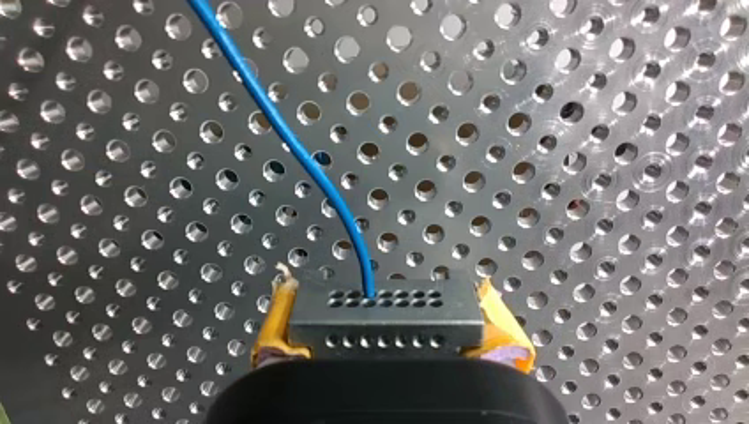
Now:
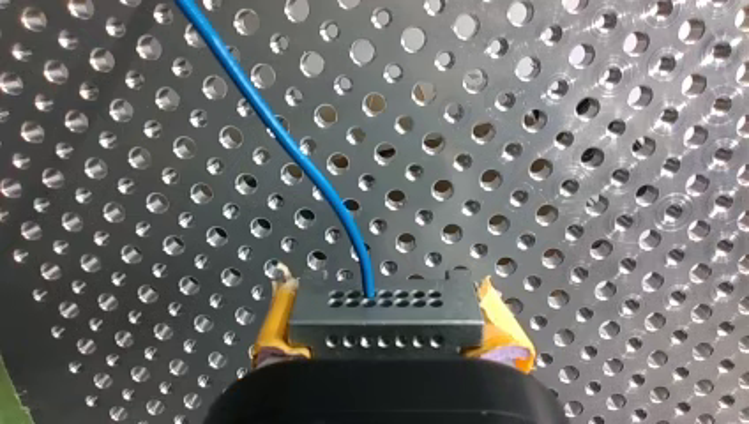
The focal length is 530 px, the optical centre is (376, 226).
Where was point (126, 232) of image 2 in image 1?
[104, 225]
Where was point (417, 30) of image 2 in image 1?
[404, 29]
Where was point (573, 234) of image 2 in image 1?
[553, 236]
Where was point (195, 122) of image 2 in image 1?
[175, 116]
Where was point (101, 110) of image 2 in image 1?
[78, 101]
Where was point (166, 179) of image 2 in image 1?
[145, 172]
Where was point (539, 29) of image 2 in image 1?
[526, 31]
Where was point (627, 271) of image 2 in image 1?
[606, 274]
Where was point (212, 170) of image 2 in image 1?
[192, 165]
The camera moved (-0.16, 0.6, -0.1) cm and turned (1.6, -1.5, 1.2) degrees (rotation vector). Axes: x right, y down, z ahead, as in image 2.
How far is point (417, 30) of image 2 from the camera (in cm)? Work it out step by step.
In image 1: (404, 29)
Lens distortion: small
Corrected for the turn = (404, 29) rotated by (-1.6, 1.5, -1.2) degrees = (414, 45)
Parallax in y = 45 - 30 = 15 px
Pixels from centre = 45 - 226 = -181 px
Depth = (focal length * move down - pixels from centre * move ahead) / parallax = (530 * 0.6 - (-181) * (-0.1)) / 15 = (318 - 18.1) / 15 = 299.9 / 15 = 20.0 cm
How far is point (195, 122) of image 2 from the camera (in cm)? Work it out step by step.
In image 1: (175, 116)
Lens distortion: small
Corrected for the turn = (175, 116) rotated by (-1.6, 1.5, -1.2) degrees = (190, 136)
Parallax in y = 136 - 122 = 14 px
Pixels from centre = 136 - 226 = -90 px
Depth = (focal length * move down - pixels from centre * move ahead) / parallax = (530 * 0.6 - (-90) * (-0.1)) / 14 = (318 - 9) / 14 = 309 / 14 = 22.1 cm
